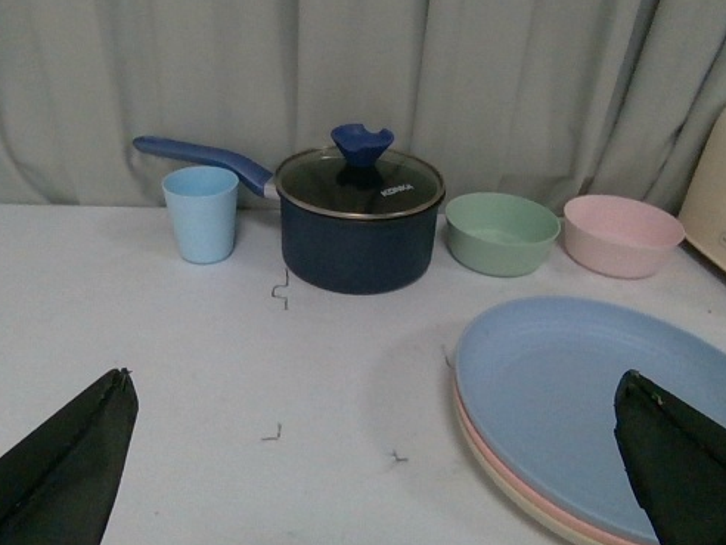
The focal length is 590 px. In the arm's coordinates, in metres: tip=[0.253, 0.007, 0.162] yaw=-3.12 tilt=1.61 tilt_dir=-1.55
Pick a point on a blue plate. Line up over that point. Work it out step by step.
Blue plate: pixel (543, 361)
Going straight down, the gripper lands: below the image
Gap right in the image ≈ 0.188 m
Gap up in the image ≈ 0.298 m
Image right, in the arm's axes = (cos(yaw), sin(yaw)) = (cos(-3.12), sin(-3.12)) = (-1.000, -0.022)
Image up, in the arm's axes = (-sin(yaw), cos(yaw)) = (0.022, -1.000)
Move = gap right × image right + gap up × image up = 0.188 × (-1.000, -0.022) + 0.298 × (0.022, -1.000) = (-0.181, -0.302) m
Goal = tip + move = (0.253, 0.007) + (-0.181, -0.302) = (0.072, -0.295) m
Distance to move = √((-0.181)² + (-0.302)²) = 0.352 m
Lined up already (within 0.02 m)? 0.352 ≥ 0.02, so no
